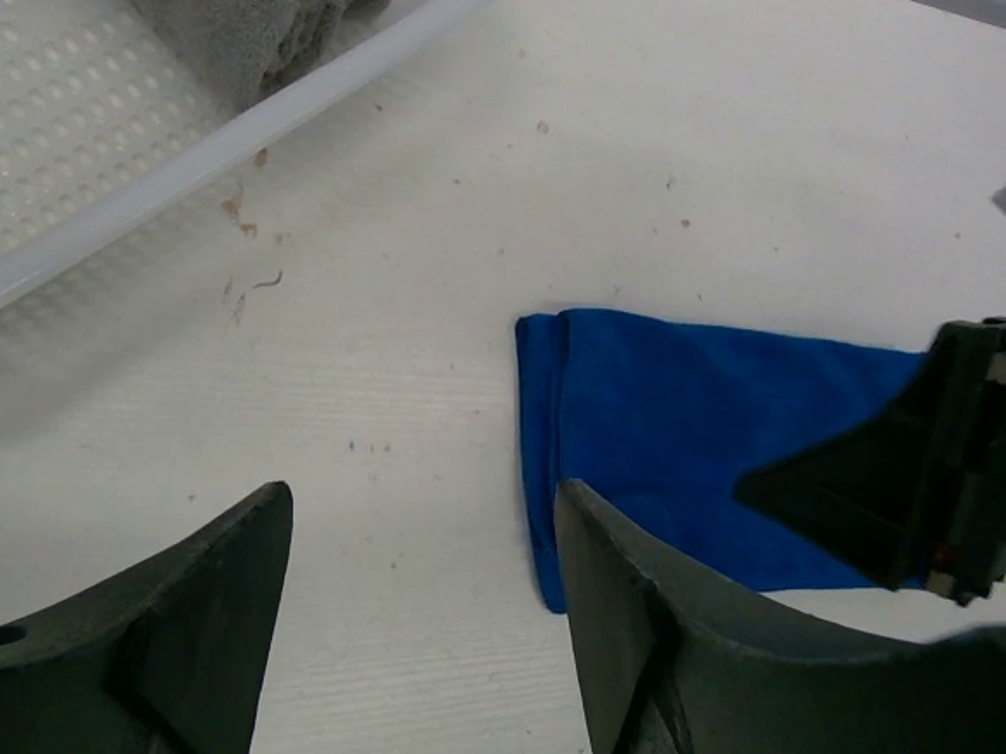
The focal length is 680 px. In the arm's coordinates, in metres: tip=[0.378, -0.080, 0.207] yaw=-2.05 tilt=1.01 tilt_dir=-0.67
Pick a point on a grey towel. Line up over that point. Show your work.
Grey towel: pixel (252, 19)
Where the gripper would land: (320, 480)
Error right in the image ≈ -0.043 m
Error up in the image ≈ 0.177 m
Image right, in the arm's axes = (cos(yaw), sin(yaw)) = (cos(-2.05), sin(-2.05)) = (-0.461, -0.887)
Image up, in the arm's axes = (-sin(yaw), cos(yaw)) = (0.887, -0.461)
Move = error right * image right + error up * image up = -0.043 * (-0.461, -0.887) + 0.177 * (0.887, -0.461) = (0.177, -0.043) m
Goal = tip + move = (0.378, -0.080) + (0.177, -0.043) = (0.555, -0.123) m
Length of the move = sqrt(0.177^2 + (-0.043)^2) = 0.182 m
Lined up before moving (within 0.02 m)? 0.182 >= 0.02, so no
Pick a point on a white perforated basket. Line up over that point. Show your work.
White perforated basket: pixel (52, 123)
Where the gripper would land: (320, 480)
Error right in the image ≈ -0.128 m
Error up in the image ≈ 0.160 m
Image right, in the arm's axes = (cos(yaw), sin(yaw)) = (cos(-2.05), sin(-2.05)) = (-0.461, -0.887)
Image up, in the arm's axes = (-sin(yaw), cos(yaw)) = (0.887, -0.461)
Move = error right * image right + error up * image up = -0.128 * (-0.461, -0.887) + 0.160 * (0.887, -0.461) = (0.201, 0.040) m
Goal = tip + move = (0.378, -0.080) + (0.201, 0.040) = (0.579, -0.040) m
Length of the move = sqrt(0.201^2 + 0.040^2) = 0.205 m
Lined up before moving (within 0.02 m)? 0.205 >= 0.02, so no
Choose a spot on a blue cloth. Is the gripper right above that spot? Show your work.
Blue cloth: pixel (642, 406)
Where the gripper would land: (320, 480)
Error right in the image ≈ 0.180 m
Error up in the image ≈ 0.042 m
Image right, in the arm's axes = (cos(yaw), sin(yaw)) = (cos(-2.05), sin(-2.05)) = (-0.461, -0.887)
Image up, in the arm's axes = (-sin(yaw), cos(yaw)) = (0.887, -0.461)
Move = error right * image right + error up * image up = 0.180 * (-0.461, -0.887) + 0.042 * (0.887, -0.461) = (-0.046, -0.179) m
Goal = tip + move = (0.378, -0.080) + (-0.046, -0.179) = (0.332, -0.259) m
Length of the move = sqrt((-0.046)^2 + (-0.179)^2) = 0.185 m
Lined up (within 0.02 m)? 0.185 >= 0.02, so no
